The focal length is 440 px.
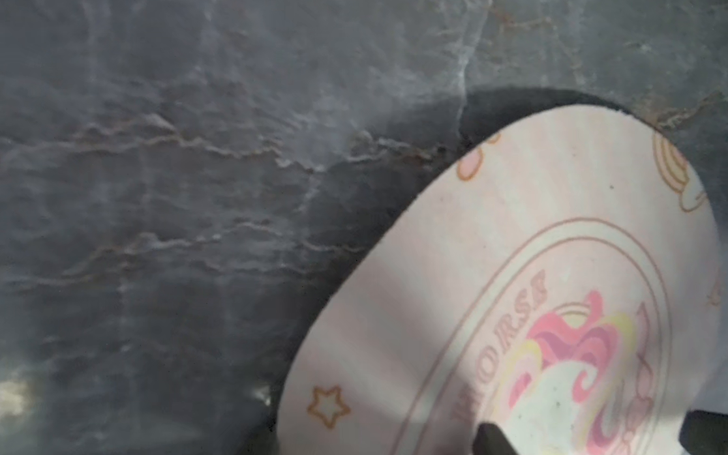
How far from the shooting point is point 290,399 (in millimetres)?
95

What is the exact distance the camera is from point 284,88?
80 mm

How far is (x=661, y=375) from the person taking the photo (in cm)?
15.6

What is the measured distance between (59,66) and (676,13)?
0.145 meters

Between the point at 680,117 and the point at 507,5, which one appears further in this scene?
the point at 680,117

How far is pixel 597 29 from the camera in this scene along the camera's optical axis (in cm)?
10.7

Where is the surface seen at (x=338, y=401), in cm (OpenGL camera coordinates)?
(-0.6, -3.6, -10.1)

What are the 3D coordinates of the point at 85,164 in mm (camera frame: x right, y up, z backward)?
(-45, 10, -70)

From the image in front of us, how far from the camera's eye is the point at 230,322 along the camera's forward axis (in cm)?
8.8

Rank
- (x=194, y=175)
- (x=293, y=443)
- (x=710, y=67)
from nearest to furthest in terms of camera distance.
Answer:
(x=194, y=175) < (x=293, y=443) < (x=710, y=67)

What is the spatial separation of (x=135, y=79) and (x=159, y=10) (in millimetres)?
11

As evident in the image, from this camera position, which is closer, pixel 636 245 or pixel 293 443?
pixel 293 443

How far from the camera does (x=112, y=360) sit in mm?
81

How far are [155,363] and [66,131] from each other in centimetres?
4.2

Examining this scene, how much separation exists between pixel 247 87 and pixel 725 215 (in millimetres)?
165

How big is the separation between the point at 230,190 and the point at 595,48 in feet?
0.310

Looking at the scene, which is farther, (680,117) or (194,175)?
(680,117)

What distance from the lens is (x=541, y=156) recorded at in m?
0.106

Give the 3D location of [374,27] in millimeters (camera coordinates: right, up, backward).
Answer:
(2, 37, -84)

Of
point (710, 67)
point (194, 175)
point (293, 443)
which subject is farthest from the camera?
point (710, 67)

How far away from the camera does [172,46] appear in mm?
71

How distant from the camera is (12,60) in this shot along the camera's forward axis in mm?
63
